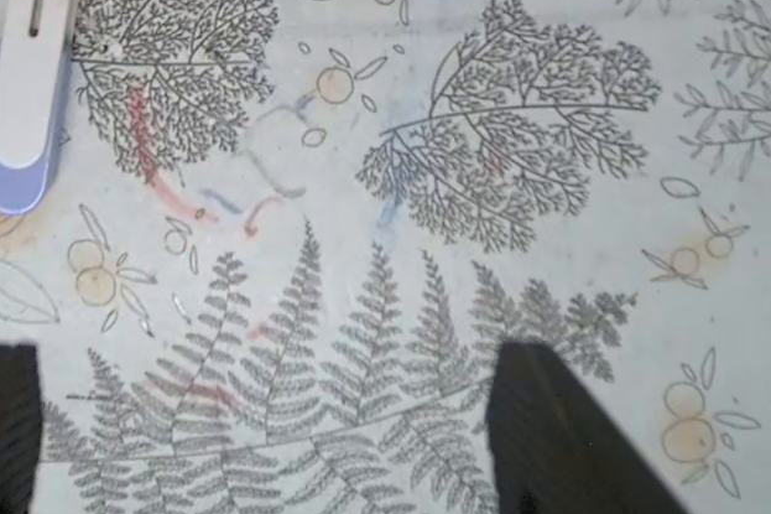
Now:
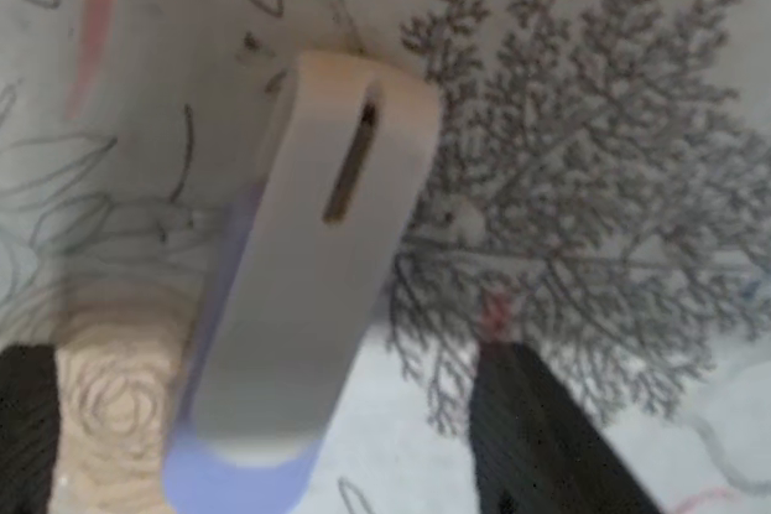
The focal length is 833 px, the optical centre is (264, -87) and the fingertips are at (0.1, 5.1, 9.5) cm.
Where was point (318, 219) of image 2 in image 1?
[26, 37]
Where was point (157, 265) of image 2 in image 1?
out of view
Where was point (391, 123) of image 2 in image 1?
out of view
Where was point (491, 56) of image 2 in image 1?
out of view
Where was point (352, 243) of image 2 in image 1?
[42, 49]
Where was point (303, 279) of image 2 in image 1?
[24, 65]
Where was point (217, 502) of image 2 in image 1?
[2, 196]
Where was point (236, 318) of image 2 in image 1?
out of view
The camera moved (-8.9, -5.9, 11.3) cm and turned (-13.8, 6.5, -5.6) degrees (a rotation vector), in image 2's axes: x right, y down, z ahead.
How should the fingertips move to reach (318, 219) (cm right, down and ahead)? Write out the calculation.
Same point in image 1: (26, 37)
Lens distortion: small
With the camera's turn undone = (26, 37) rotated by (13.8, -6.5, 5.6) degrees = (-81, -193)
Shift in y = -193 − 219 = -412 px
Pixels from centre = -193 − (-87) = -106 px
Depth = (focal length × move down − pixels from centre × move ahead) / shift = (833 × (-5.9) − (-106) × 11.3) / (-412) = (-4914.7 − (-1197.8)) / (-412) = -3716.9 / (-412) = 9.0 cm
Right of the camera ≈ 0.6 cm
Down from the camera ≈ 3.1 cm
Offset = (right, down, depth) − fingertips = (0.6, 3.1, 9.0) − (0.1, 5.1, 9.5) = (0.5, -2.0, -0.5) cm
Would the fingertips close on that exact spot? no
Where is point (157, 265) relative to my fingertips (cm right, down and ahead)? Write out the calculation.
Same point in image 1: out of view, so can't triangulate
Estimated depth ≈ 10.2 cm
Right of the camera ≈ -1.3 cm
Down from the camera ≈ 4.0 cm
Offset = (right, down, depth) − fingertips = (-1.3, 4.0, 10.2) − (0.1, 5.1, 9.5) = (-1.4, -1.1, 0.7) cm
Would the fingertips close on that exact spot? maybe
